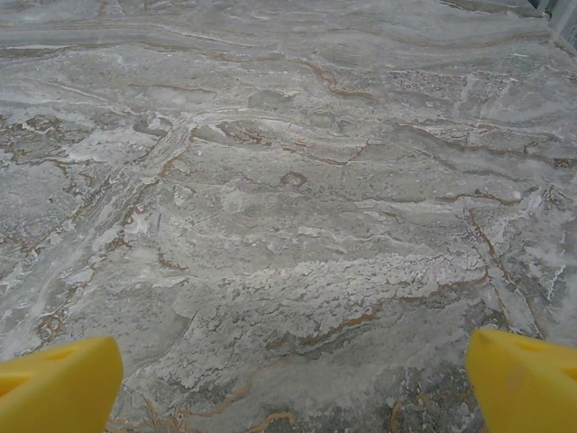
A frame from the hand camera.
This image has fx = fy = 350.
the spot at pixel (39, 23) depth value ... 317 millimetres.
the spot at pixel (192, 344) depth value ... 145 millimetres.
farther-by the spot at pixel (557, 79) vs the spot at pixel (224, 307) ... 101 millimetres.
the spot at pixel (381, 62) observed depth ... 272 millimetres.
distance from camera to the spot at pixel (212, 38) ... 297 millimetres.
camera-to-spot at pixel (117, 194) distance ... 194 millimetres.
